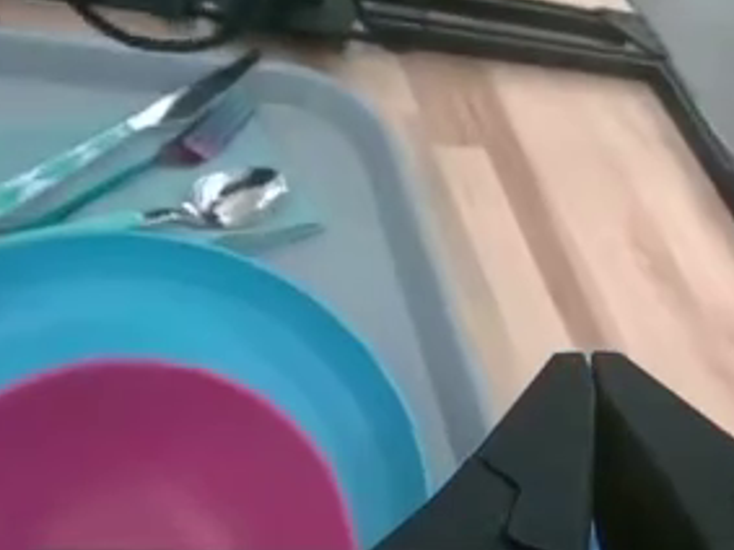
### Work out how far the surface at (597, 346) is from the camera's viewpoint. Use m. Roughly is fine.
0.53

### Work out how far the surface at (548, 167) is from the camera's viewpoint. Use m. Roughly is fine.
0.63

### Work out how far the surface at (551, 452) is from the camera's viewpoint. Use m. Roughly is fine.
0.08

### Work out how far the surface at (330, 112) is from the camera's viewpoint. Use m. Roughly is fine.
0.57

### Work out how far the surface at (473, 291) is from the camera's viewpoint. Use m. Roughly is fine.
0.53

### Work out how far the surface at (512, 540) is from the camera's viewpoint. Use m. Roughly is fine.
0.06

